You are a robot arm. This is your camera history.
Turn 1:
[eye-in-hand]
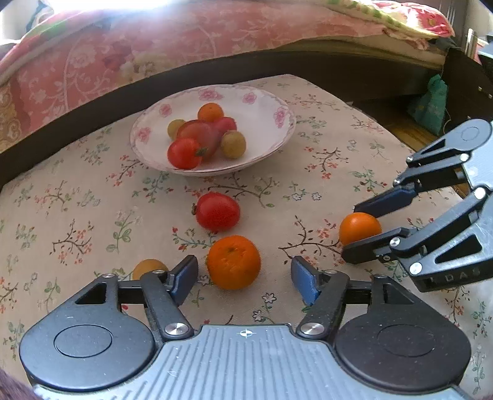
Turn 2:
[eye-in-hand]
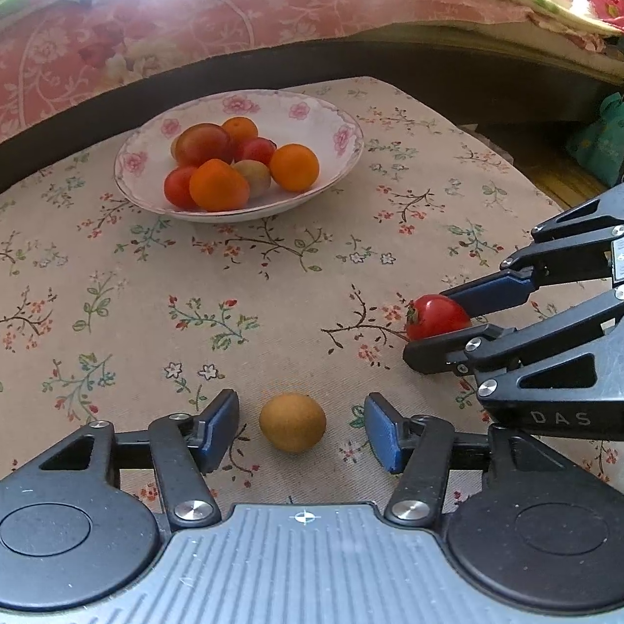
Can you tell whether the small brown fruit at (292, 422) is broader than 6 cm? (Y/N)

N

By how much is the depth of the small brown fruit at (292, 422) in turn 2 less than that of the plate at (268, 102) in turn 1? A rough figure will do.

13 cm

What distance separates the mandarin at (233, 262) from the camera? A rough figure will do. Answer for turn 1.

14 cm

